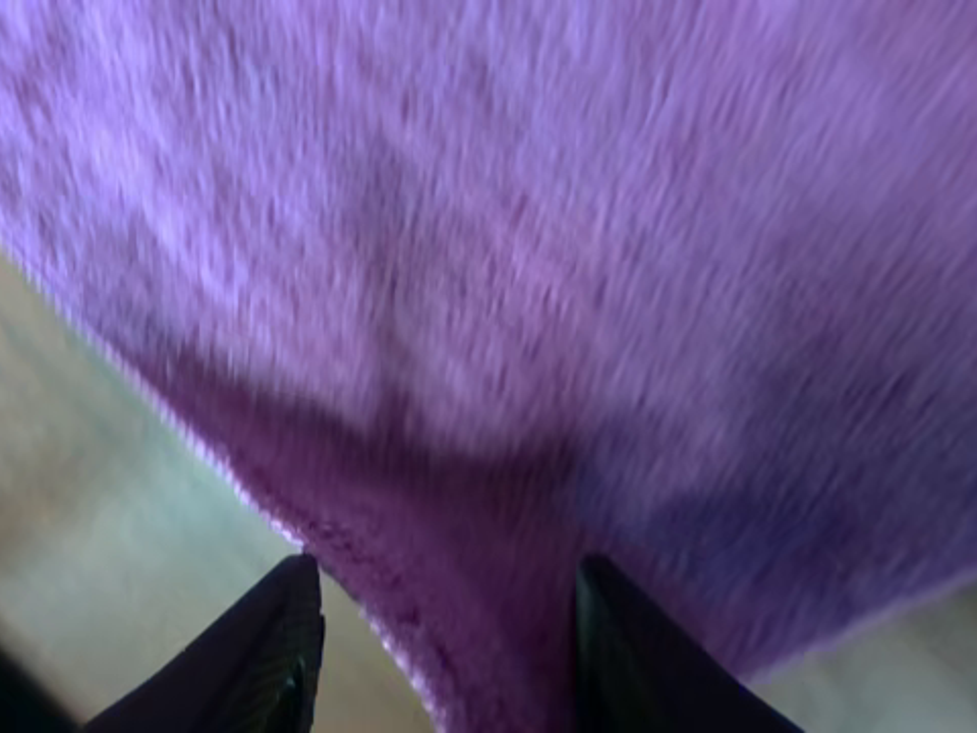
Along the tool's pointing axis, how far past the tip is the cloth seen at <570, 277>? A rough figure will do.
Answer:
2 centimeters
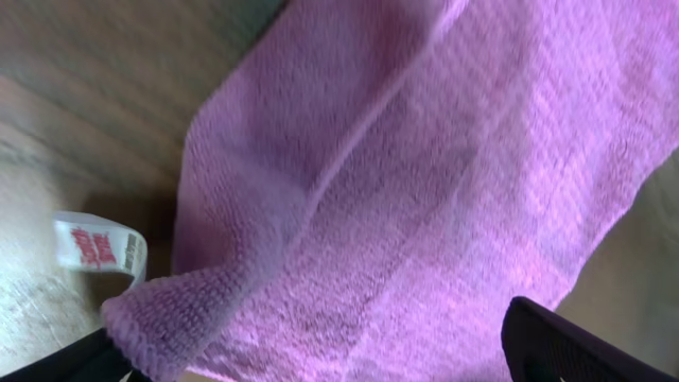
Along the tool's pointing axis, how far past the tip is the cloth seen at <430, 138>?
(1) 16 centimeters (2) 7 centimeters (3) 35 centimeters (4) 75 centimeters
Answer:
(2) 7 centimeters
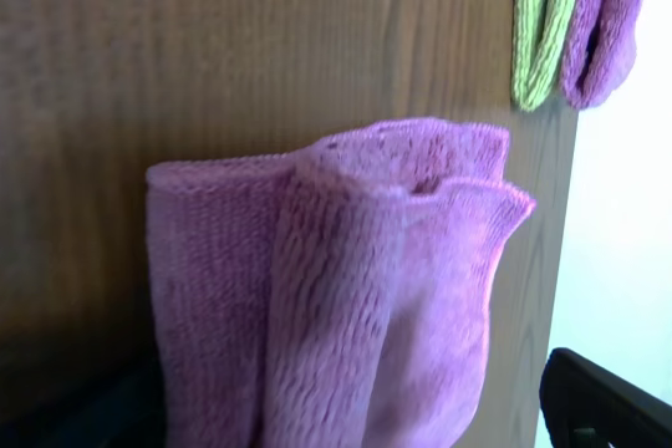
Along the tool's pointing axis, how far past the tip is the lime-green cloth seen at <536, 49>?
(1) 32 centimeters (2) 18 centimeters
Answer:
(2) 18 centimeters
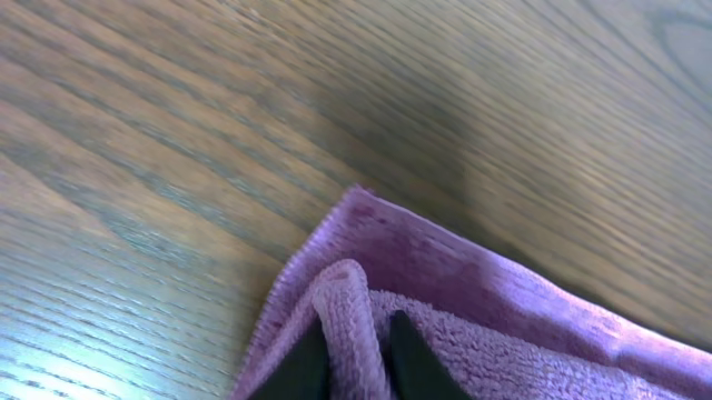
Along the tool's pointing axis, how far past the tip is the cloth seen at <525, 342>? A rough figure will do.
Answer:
4 centimeters
